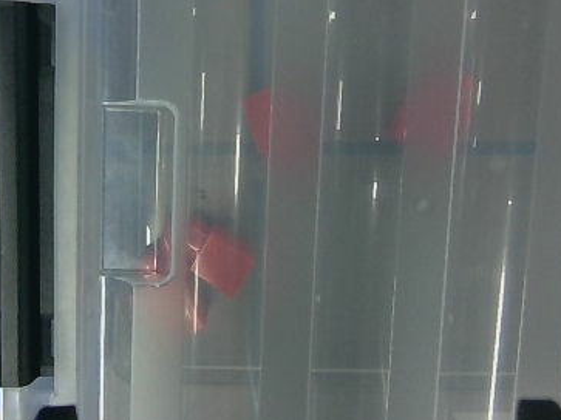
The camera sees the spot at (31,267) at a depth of 30.4 cm.
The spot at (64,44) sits 29.3 cm from the camera.
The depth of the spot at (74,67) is 29.5 cm.
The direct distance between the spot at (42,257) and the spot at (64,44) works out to 9.2 cm.
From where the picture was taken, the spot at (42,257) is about 30.7 cm away.
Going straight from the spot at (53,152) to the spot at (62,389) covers 10.5 cm.
